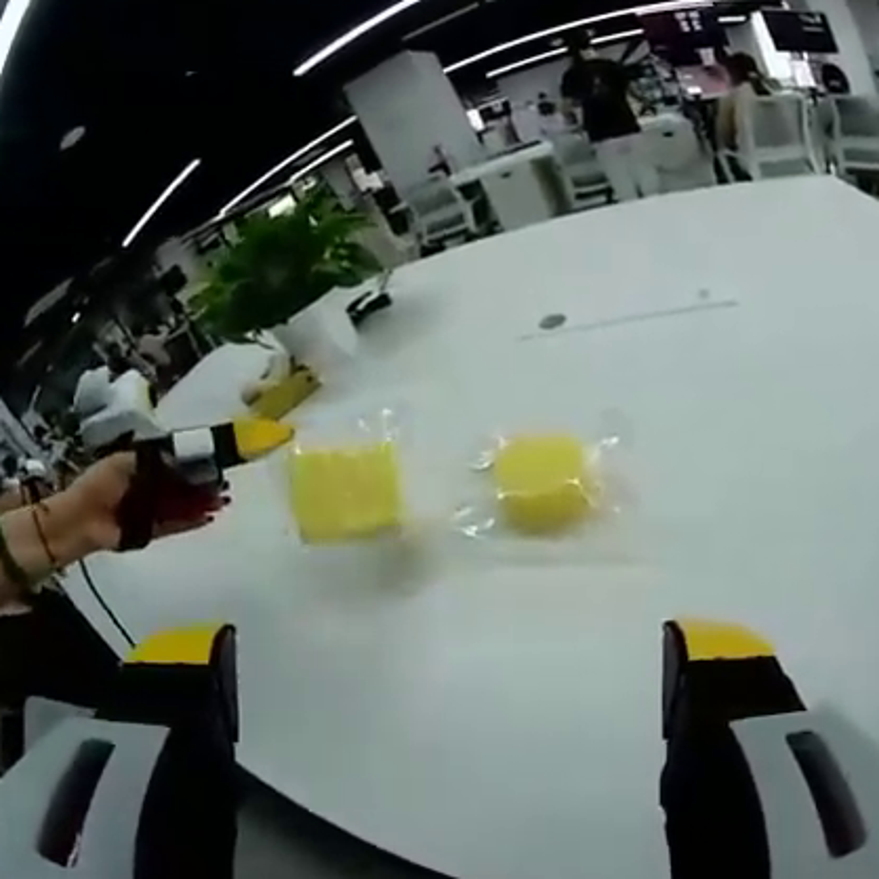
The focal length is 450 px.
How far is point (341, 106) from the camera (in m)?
4.330
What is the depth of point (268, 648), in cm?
35.4
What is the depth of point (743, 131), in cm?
157.1
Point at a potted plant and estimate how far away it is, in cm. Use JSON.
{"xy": [268, 282], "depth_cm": 68.1}
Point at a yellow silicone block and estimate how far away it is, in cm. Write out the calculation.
Pixel: (343, 488)
Opposite edges: (291, 499), (397, 488)
Size in pixels = sqrt((397 - 291)^2 + (499 - 488)^2) = 107 px
Real size ≈ 8.6 cm
Distance = focal length * real size / size in pixels = 450 * 8.6 / 107 = 36.2 cm
